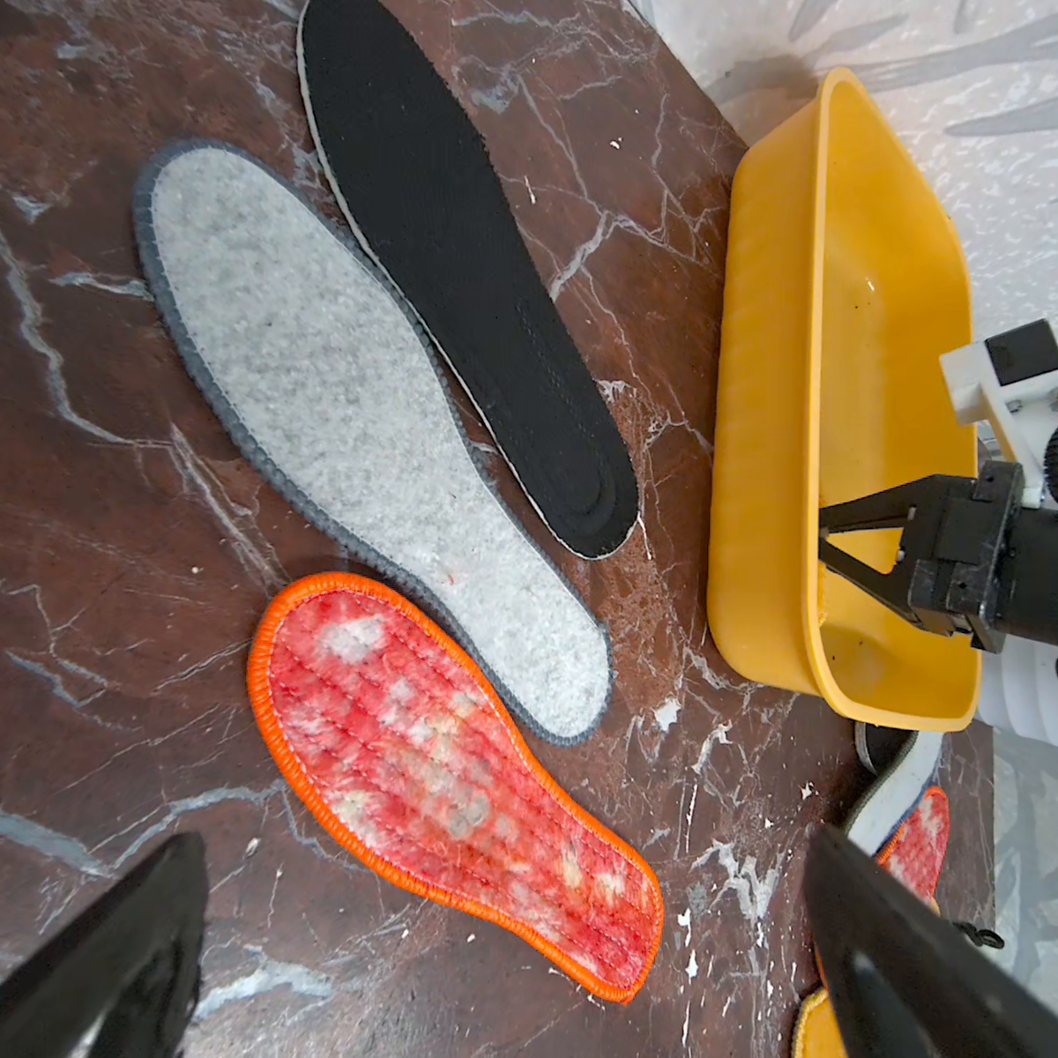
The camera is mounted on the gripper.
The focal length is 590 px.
**Question:** In the image, going from the black insole at column 415, row 182 to the light grey felt insole at column 303, row 350, is the direction up or down?
**Answer:** down

**Question:** Is the light grey felt insole at column 303, row 350 too wide for the robot's fingers, which open to 10 cm?
**Answer:** no

